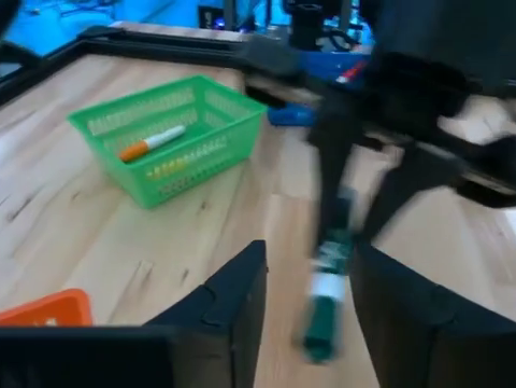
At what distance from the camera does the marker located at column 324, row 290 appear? roughly 16.2cm
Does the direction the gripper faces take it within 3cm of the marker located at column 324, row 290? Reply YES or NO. NO
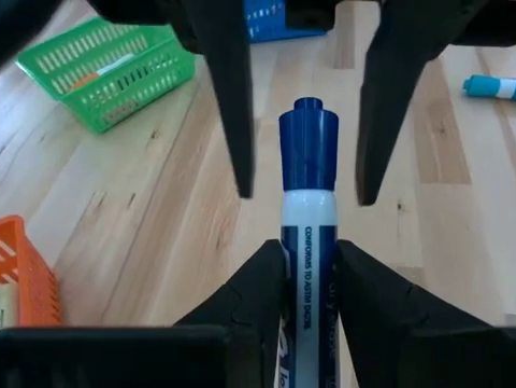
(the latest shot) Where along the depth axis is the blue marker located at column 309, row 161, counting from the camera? roughly 9.9cm
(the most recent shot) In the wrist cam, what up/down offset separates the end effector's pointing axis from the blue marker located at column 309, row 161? up 3.1cm
